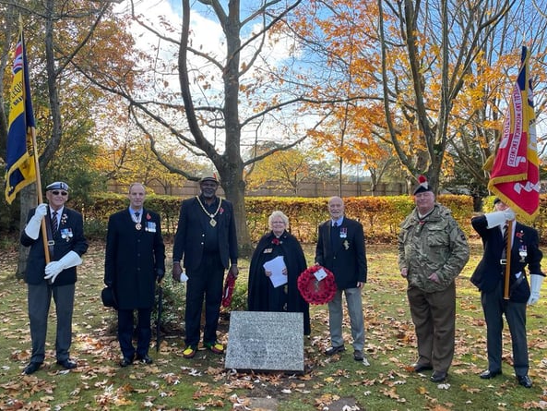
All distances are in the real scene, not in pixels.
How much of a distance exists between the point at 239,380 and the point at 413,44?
617 centimetres

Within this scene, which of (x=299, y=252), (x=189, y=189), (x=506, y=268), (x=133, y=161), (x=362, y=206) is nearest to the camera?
(x=506, y=268)

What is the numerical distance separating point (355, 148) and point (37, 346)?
32.8ft

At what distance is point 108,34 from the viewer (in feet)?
36.6

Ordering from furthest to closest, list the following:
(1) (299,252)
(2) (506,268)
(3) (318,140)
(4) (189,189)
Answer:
1. (4) (189,189)
2. (3) (318,140)
3. (1) (299,252)
4. (2) (506,268)

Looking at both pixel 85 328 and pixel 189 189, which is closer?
pixel 85 328

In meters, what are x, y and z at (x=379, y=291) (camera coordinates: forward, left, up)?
(8.88, -2.16, -1.75)

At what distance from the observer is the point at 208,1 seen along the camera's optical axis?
10222 millimetres

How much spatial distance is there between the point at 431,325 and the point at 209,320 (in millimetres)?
2550

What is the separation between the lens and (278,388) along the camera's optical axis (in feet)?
14.3

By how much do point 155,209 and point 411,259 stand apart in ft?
43.5

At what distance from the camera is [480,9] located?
9022 millimetres

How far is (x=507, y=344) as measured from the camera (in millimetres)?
5760

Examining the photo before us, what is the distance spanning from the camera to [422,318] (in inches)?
187

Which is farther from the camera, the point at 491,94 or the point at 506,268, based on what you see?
the point at 491,94

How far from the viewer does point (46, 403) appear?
3.93m

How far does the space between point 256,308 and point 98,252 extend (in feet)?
31.9

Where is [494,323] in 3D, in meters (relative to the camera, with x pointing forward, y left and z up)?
(4.57, -2.31, -1.23)

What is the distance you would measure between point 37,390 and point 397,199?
14281mm

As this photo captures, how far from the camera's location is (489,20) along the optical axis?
7.71 m

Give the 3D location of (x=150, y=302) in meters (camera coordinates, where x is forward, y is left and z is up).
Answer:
(4.86, 1.39, -1.09)

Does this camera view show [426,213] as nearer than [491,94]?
Yes

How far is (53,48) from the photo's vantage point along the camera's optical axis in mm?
9485
